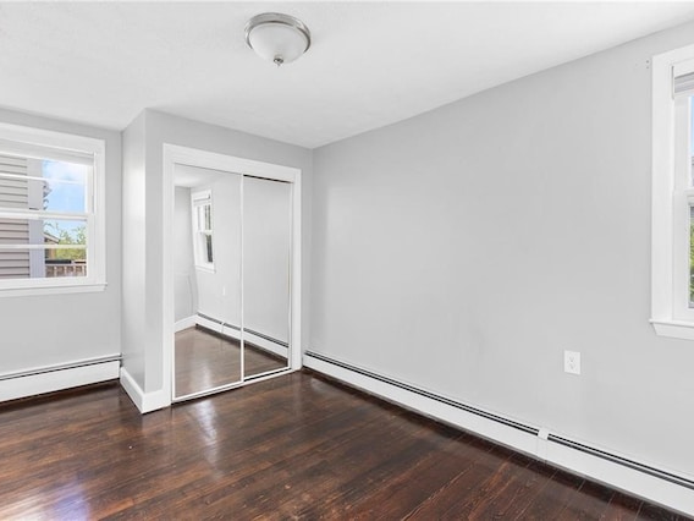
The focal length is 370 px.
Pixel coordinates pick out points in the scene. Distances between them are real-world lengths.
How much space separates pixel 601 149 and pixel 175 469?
121 inches

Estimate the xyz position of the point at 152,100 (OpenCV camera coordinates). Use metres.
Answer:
(-1.47, -1.20, 2.80)

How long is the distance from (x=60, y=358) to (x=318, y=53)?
3.46 meters

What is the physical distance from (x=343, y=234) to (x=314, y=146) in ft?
3.41

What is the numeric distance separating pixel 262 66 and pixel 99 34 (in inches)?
32.9

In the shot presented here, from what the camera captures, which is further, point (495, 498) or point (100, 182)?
point (100, 182)

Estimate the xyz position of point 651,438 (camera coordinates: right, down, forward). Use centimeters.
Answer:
(158, 92, 189)

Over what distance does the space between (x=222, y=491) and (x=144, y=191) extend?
7.42ft

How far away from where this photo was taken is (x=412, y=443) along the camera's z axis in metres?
2.50

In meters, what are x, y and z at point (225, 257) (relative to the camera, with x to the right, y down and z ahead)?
(-1.14, -0.03, 3.48)

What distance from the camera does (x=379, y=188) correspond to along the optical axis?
335cm

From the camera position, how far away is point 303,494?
1987 millimetres

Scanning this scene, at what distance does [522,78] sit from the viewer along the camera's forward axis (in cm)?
237

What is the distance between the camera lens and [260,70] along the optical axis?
2.33 m

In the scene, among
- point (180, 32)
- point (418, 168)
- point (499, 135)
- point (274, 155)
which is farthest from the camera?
point (274, 155)

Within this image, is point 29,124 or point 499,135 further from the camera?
point 29,124

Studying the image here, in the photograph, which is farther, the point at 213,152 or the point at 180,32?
the point at 213,152

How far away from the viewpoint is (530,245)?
235 cm

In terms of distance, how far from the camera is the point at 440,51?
2.07 metres

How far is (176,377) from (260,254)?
133 centimetres

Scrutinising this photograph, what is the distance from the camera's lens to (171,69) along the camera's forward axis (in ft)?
7.55

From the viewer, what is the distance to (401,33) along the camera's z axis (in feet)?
6.25

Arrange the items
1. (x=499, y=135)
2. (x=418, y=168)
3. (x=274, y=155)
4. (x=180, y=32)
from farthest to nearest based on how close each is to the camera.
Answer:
(x=274, y=155), (x=418, y=168), (x=499, y=135), (x=180, y=32)
